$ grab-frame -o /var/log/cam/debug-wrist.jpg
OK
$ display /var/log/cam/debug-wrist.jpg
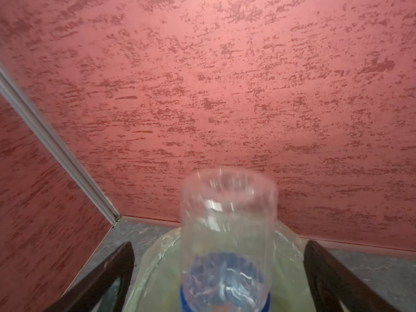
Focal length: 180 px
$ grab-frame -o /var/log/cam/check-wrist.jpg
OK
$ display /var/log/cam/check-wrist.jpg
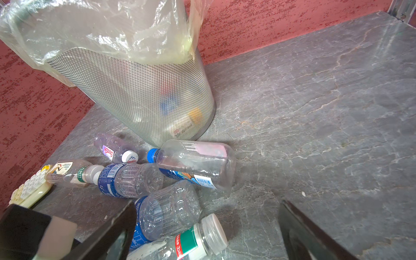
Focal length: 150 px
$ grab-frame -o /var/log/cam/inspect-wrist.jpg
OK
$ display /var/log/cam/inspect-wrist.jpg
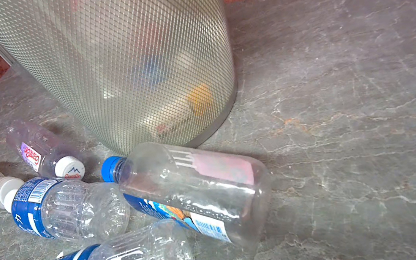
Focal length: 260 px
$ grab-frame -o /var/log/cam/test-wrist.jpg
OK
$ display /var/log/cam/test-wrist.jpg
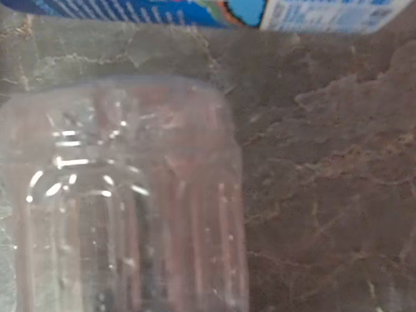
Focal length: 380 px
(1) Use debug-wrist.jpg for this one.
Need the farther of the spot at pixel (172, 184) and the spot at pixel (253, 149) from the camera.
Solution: the spot at pixel (172, 184)
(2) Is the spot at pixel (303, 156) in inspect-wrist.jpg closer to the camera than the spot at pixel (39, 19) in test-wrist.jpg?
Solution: no
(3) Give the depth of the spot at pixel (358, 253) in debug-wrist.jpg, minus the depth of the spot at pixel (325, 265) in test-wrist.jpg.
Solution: 33.2 centimetres
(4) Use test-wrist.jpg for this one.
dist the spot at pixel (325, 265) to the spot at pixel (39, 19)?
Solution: 13.1 centimetres
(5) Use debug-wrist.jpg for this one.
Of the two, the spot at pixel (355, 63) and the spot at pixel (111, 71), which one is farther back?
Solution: the spot at pixel (111, 71)
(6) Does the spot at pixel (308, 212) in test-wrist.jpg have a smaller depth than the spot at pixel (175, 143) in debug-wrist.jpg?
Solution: yes
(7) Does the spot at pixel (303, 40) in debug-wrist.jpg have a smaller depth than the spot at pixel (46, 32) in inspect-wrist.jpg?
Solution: no
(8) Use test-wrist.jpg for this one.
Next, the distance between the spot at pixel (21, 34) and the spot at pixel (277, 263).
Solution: 12.2 centimetres
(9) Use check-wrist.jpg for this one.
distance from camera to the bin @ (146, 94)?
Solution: 23.8 centimetres
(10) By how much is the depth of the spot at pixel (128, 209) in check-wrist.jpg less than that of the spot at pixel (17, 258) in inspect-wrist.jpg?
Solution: 20.3 centimetres
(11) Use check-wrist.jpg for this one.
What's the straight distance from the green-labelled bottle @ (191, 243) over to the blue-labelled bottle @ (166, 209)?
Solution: 5.2 centimetres
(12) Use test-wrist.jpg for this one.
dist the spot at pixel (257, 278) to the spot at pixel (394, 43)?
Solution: 8.5 centimetres
